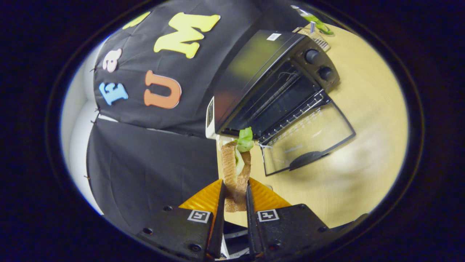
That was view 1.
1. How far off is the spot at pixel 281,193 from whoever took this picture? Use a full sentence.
Along the camera's viewing axis, the spot at pixel 281,193 is 0.293 m out.
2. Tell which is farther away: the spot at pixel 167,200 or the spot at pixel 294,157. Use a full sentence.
Measured from the camera, the farther of the spot at pixel 167,200 and the spot at pixel 294,157 is the spot at pixel 167,200.
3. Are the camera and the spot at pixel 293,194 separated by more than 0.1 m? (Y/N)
Y
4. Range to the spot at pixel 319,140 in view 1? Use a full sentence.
The range from the camera to the spot at pixel 319,140 in view 1 is 0.242 m.
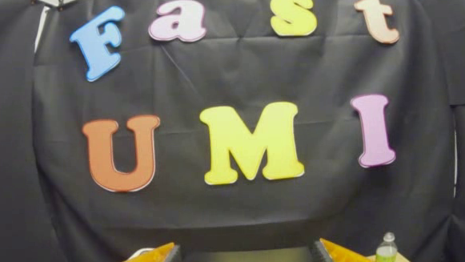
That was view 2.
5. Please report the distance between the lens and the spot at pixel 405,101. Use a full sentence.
The z-distance from the camera to the spot at pixel 405,101 is 0.895 m.
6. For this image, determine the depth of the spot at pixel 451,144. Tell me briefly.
The depth of the spot at pixel 451,144 is 0.846 m.
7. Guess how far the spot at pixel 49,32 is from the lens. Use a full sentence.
The picture puts the spot at pixel 49,32 at a depth of 0.927 m.
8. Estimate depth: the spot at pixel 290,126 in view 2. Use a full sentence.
The depth of the spot at pixel 290,126 in view 2 is 0.915 m.
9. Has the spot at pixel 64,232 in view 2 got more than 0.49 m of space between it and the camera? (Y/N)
Y
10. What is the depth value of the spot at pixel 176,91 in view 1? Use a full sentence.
As far as I can tell, the spot at pixel 176,91 in view 1 is 0.626 m from the camera.
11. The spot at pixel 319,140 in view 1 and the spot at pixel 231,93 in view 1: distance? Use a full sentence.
Between the spot at pixel 319,140 in view 1 and the spot at pixel 231,93 in view 1, the distance is 0.268 m.
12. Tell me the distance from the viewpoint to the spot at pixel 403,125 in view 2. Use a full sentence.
Seen from the camera, the spot at pixel 403,125 in view 2 lies at a depth of 0.893 m.
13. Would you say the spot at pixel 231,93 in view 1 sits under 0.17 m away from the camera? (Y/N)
N
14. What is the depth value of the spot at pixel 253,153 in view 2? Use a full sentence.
The spot at pixel 253,153 in view 2 sits 0.899 m from the camera.
